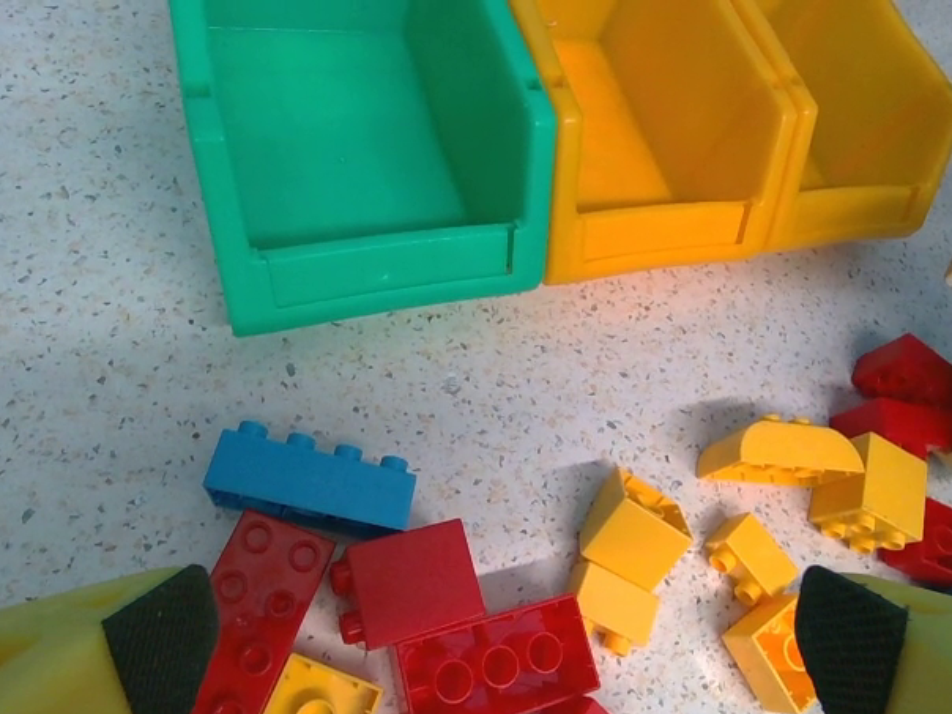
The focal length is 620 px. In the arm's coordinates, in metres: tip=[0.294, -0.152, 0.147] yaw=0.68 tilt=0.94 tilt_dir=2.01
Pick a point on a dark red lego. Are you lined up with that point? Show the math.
Dark red lego: at (409, 583)
Spot straight below the gripper: (397, 629)
Error right in the picture ≈ 0.003 m
Error up in the picture ≈ 0.013 m
Picture right, in the arm's axes = (cos(yaw), sin(yaw)) = (cos(0.68), sin(0.68)) = (0.778, 0.629)
Picture up, in the arm's axes = (-sin(yaw), cos(yaw)) = (-0.629, 0.778)
Move = error right · picture right + error up · picture up = 0.003 · (0.778, 0.629) + 0.013 · (-0.629, 0.778) = (-0.006, 0.012) m
Goal = tip + move = (0.294, -0.152) + (-0.006, 0.012) = (0.288, -0.140) m
Distance to move = √((-0.006)² + 0.012²) = 0.013 m
Lined up (within 0.02 m)? 0.013 < 0.02, so yes
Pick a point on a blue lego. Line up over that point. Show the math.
Blue lego: at (300, 484)
Spot straight below the gripper: (397, 629)
Error right in the picture ≈ -0.034 m
Error up in the picture ≈ 0.041 m
Picture right, in the arm's axes = (cos(yaw), sin(yaw)) = (cos(0.68), sin(0.68)) = (0.778, 0.629)
Picture up, in the arm's axes = (-sin(yaw), cos(yaw)) = (-0.629, 0.778)
Move = error right · picture right + error up · picture up = -0.034 · (0.778, 0.629) + 0.041 · (-0.629, 0.778) = (-0.052, 0.011) m
Goal = tip + move = (0.294, -0.152) + (-0.052, 0.011) = (0.242, -0.141) m
Distance to move = √((-0.052)² + 0.011²) = 0.053 m
Lined up already (within 0.02 m)? 0.053 ≥ 0.02, so no
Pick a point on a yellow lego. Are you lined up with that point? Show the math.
Yellow lego: at (635, 535)
Spot straight below the gripper: (397, 629)
Error right in the picture ≈ 0.087 m
Error up in the picture ≈ 0.034 m
Picture right, in the arm's axes = (cos(yaw), sin(yaw)) = (cos(0.68), sin(0.68)) = (0.778, 0.629)
Picture up, in the arm's axes = (-sin(yaw), cos(yaw)) = (-0.629, 0.778)
Move = error right · picture right + error up · picture up = 0.087 · (0.778, 0.629) + 0.034 · (-0.629, 0.778) = (0.046, 0.081) m
Goal = tip + move = (0.294, -0.152) + (0.046, 0.081) = (0.340, -0.071) m
Distance to move = √(0.046² + 0.081²) = 0.093 m
Lined up (within 0.02 m)? 0.093 ≥ 0.02, so no
